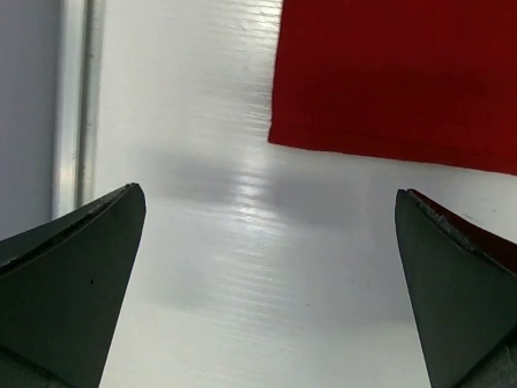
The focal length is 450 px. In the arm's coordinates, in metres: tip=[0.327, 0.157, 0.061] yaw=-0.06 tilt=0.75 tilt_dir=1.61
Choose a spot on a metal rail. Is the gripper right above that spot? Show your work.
Metal rail: at (79, 35)
Where the gripper would land: (284, 166)
Error right in the picture ≈ -0.103 m
Error up in the picture ≈ 0.059 m
Picture right, in the arm's axes = (cos(yaw), sin(yaw)) = (cos(-0.06), sin(-0.06)) = (0.998, -0.060)
Picture up, in the arm's axes = (-sin(yaw), cos(yaw)) = (0.060, 0.998)
Move = error right × picture right + error up × picture up = -0.103 × (0.998, -0.060) + 0.059 × (0.060, 0.998) = (-0.099, 0.065) m
Goal = tip + move = (0.327, 0.157) + (-0.099, 0.065) = (0.228, 0.222) m
Distance to move = √((-0.099)² + 0.065²) = 0.118 m
Lined up (within 0.02 m)? 0.118 ≥ 0.02, so no
